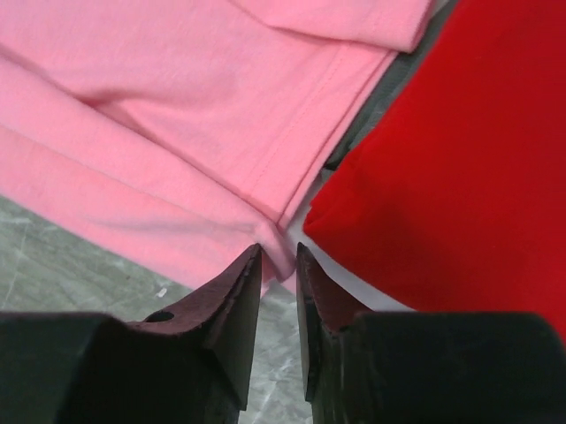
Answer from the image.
(1) Which is closer to where the photo was taken from, the surface at (132, 179) or the surface at (390, 119)?
Solution: the surface at (390, 119)
(2) Pick the nearer of the folded red t-shirt at (460, 159) and the pink t-shirt at (177, 115).
Solution: the folded red t-shirt
(3) Find out if the surface at (306, 49) is farther than 70 mm from the camera
Solution: yes
